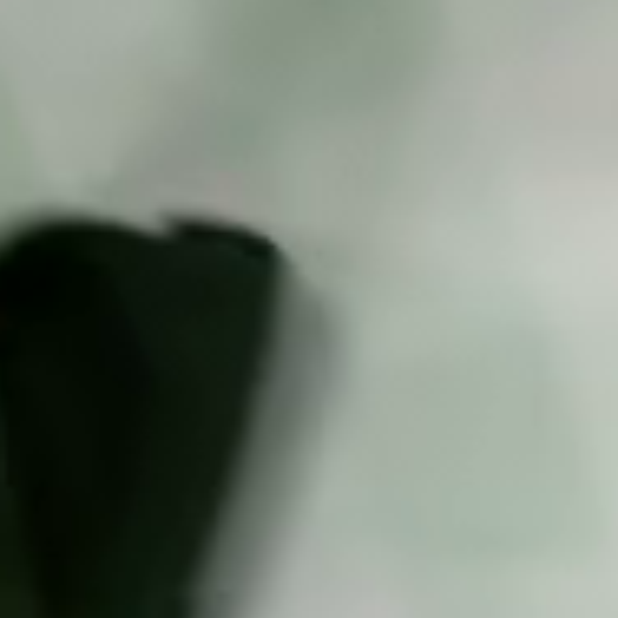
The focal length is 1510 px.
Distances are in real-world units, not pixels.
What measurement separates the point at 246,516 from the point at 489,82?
0.323ft

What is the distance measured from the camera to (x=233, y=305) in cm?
26.2

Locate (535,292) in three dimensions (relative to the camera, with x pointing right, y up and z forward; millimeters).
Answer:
(37, 3, 245)

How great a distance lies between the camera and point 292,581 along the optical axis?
0.29 metres

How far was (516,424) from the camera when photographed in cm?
25.4

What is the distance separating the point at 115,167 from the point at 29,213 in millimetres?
24

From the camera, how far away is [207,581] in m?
0.30

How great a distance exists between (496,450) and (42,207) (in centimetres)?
10.0

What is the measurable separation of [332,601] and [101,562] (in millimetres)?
45

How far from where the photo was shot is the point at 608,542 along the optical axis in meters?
0.25

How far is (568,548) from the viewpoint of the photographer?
0.26m

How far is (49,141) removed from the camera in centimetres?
28.7

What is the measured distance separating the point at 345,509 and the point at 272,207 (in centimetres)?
5.7

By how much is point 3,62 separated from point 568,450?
127 mm

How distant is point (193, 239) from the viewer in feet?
0.87

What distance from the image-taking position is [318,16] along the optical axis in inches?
9.94

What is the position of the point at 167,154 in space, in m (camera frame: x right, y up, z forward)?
(-0.025, 0.027, 0.275)

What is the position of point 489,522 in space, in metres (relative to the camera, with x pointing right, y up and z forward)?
(0.032, -0.037, 0.262)
